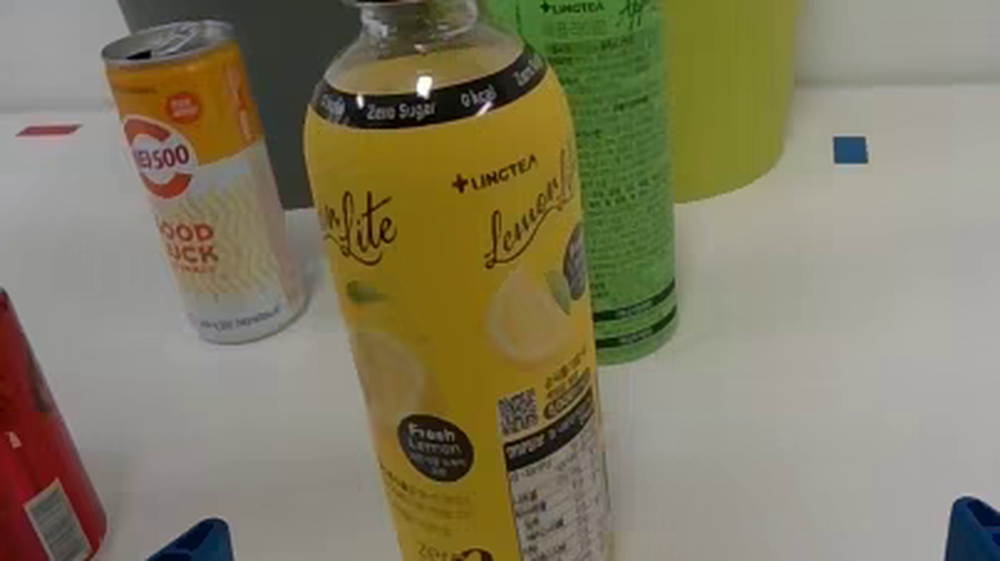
**Question:** To grasp the orange-and-white can at (187,112), what opening width is needed?
**Answer:** Around 5 cm

**Question:** How long is it, the orange-and-white can at (187,112)?
**Answer:** Around 14 cm

**Question:** Distance of the orange-and-white can at (187,112) from the lens?
**Answer:** Around 38 cm

**Question:** Which is further off, the bottle at (445,179) or the dark red can at (50,515)?
**Answer:** The dark red can

